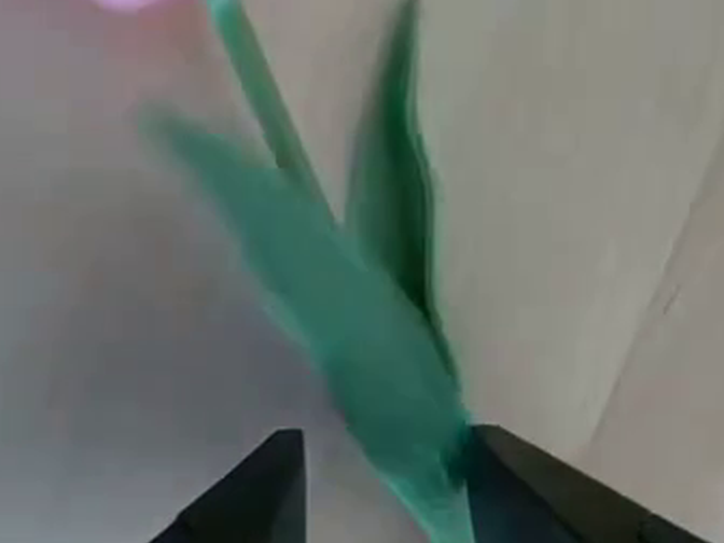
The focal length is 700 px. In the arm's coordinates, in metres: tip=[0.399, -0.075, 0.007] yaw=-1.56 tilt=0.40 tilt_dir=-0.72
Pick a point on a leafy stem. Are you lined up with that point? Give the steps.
Leafy stem: at (363, 315)
Where the gripper would land: (353, 451)
Error right in the image ≈ 0.000 m
Error up in the image ≈ 0.022 m
Image right, in the arm's axes = (cos(yaw), sin(yaw)) = (cos(-1.56), sin(-1.56)) = (0.011, -1.000)
Image up, in the arm's axes = (-sin(yaw), cos(yaw)) = (1.000, 0.011)
Move = error right × image right + error up × image up = 0.000 × (0.011, -1.000) + 0.022 × (1.000, 0.011) = (0.022, 0.000) m
Target = tip + move = (0.399, -0.075) + (0.022, 0.000) = (0.421, -0.075) m
Length of the move = √(0.022² + 0.000²) = 0.022 m
Lined up (within 0.02 m)? 0.022 ≥ 0.02, so no
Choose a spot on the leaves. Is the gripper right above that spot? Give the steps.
Leaves: at (447, 490)
Where the gripper would land: (353, 451)
Error right in the image ≈ 0.015 m
Error up in the image ≈ -0.007 m
Image right, in the arm's axes = (cos(yaw), sin(yaw)) = (cos(-1.56), sin(-1.56)) = (0.011, -1.000)
Image up, in the arm's axes = (-sin(yaw), cos(yaw)) = (1.000, 0.011)
Move = error right × image right + error up × image up = 0.015 × (0.011, -1.000) + (-0.007) × (1.000, 0.011) = (-0.007, -0.015) m
Target = tip + move = (0.399, -0.075) + (-0.007, -0.015) = (0.392, -0.090) m
Length of the move = √((-0.007)² + (-0.015)²) = 0.017 m
Lined up (within 0.02 m)? 0.017 < 0.02, so yes
